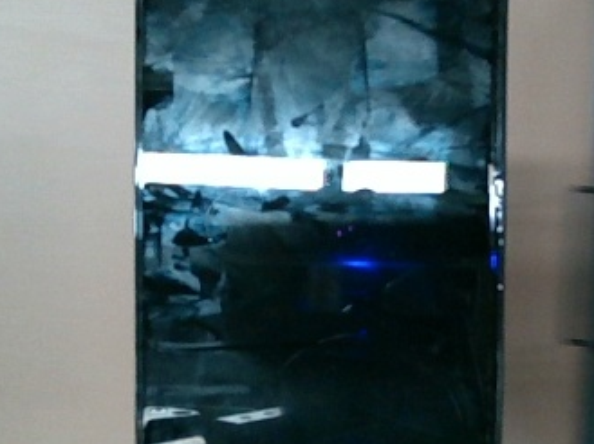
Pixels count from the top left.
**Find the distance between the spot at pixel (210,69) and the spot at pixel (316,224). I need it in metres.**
0.034 metres

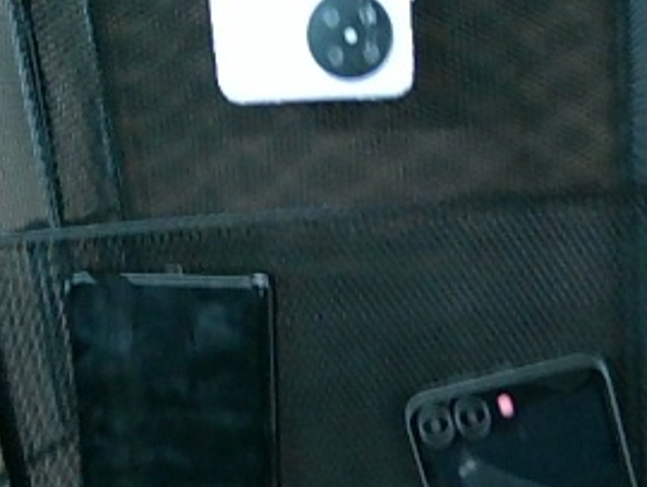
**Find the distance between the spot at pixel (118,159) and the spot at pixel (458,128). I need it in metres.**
0.160 metres

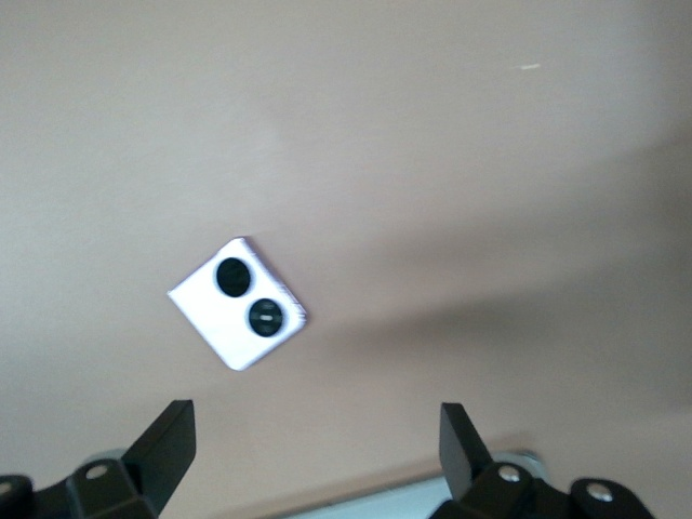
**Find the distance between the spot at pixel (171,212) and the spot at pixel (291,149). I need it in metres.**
0.109 metres

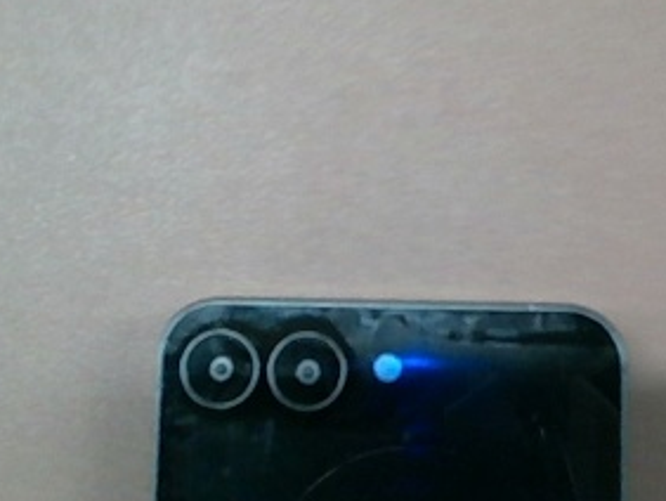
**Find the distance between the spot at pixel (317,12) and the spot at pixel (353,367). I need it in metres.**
0.065 metres

